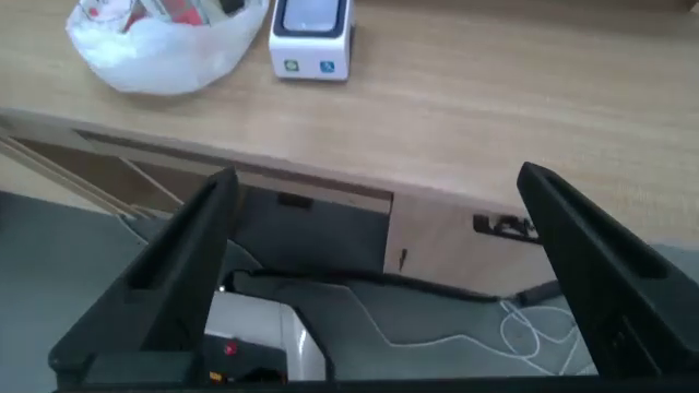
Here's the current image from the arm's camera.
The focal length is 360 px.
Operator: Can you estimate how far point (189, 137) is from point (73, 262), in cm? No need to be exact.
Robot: About 103 cm
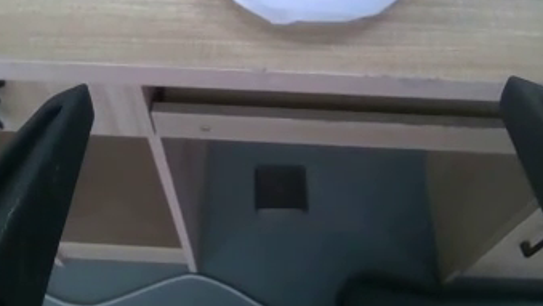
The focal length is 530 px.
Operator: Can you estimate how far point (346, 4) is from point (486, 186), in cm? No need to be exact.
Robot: About 57 cm
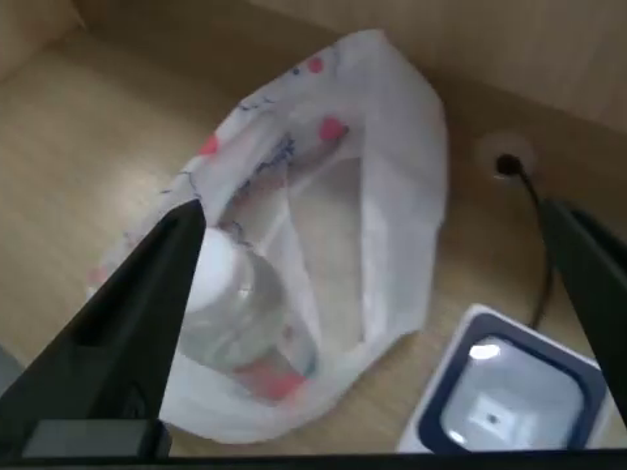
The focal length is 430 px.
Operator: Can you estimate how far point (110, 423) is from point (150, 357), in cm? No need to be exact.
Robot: About 2 cm
